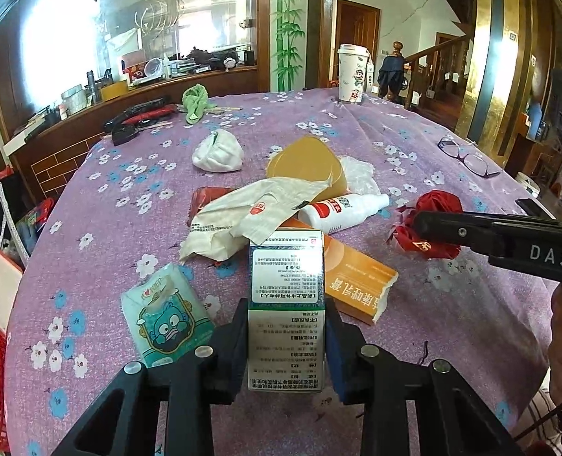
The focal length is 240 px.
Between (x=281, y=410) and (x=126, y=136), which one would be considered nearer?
(x=281, y=410)

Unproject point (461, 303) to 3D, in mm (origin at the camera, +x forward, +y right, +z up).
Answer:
(157, 155, -63)

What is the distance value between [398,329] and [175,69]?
0.985 m

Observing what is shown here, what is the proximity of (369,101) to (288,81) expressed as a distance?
0.481 m

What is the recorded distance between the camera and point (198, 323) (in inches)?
5.31

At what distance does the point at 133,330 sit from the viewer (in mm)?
127

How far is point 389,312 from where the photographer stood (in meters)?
0.159

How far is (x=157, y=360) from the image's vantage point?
115 millimetres

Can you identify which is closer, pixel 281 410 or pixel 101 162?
pixel 281 410

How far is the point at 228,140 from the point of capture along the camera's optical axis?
0.278 metres

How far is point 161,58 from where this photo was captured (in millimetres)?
644

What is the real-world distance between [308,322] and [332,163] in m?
0.156

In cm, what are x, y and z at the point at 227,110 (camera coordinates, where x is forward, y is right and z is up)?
(55.6, -13.6, 30.3)

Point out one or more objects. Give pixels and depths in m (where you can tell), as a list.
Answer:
- green cloth (194, 101): 0.517 m
- tissue pack (163, 311): 0.139 m
- paper cup (353, 76): 0.560 m
- tan bowl (304, 166): 0.220 m
- white bag (249, 217)
- orange carton (359, 280): 0.153 m

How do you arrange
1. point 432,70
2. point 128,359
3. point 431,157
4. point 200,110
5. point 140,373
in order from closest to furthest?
point 140,373 < point 128,359 < point 431,157 < point 200,110 < point 432,70

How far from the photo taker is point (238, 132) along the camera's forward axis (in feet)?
1.366

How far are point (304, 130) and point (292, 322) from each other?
40.0 cm

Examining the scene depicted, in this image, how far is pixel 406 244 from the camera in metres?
0.145
